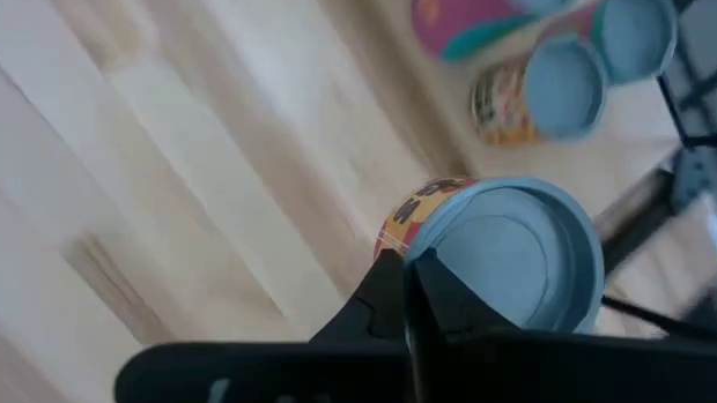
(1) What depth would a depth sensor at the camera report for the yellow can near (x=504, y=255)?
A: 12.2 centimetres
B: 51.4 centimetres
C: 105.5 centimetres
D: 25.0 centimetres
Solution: A
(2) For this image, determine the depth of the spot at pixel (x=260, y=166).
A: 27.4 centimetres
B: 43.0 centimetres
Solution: A
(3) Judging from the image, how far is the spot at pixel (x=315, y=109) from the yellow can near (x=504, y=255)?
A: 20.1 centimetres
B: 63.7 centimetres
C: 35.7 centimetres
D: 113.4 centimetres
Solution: A
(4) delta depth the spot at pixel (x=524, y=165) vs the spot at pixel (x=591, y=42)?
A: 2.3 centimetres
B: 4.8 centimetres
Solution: B
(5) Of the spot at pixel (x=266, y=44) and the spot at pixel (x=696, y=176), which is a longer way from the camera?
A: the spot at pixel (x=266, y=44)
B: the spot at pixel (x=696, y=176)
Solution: B
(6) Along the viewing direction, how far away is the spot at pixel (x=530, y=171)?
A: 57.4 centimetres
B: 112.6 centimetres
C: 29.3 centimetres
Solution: C
